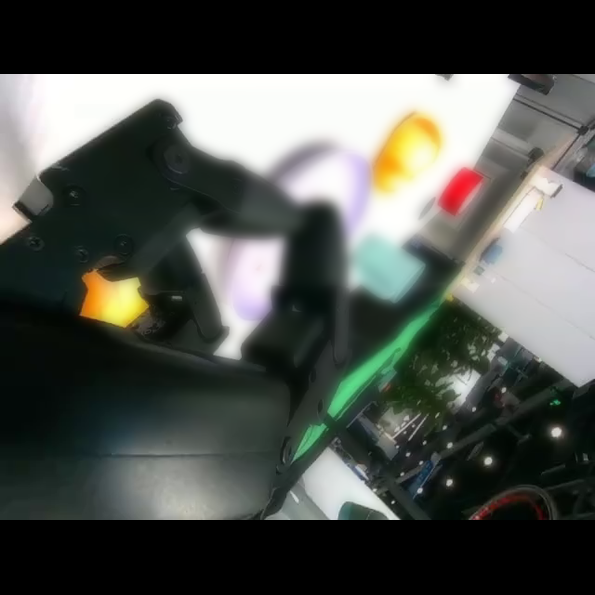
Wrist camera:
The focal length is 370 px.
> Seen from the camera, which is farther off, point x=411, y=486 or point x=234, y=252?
point x=411, y=486
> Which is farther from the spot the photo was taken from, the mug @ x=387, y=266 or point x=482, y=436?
point x=482, y=436
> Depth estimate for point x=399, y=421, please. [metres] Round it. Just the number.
4.3
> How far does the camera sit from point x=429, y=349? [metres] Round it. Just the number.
4.1
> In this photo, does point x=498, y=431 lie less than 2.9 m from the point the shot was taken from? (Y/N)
N
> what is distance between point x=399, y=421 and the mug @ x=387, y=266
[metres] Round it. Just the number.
4.2
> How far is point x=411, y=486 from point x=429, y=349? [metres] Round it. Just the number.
1.8
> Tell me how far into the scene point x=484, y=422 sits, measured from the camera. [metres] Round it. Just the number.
4.4
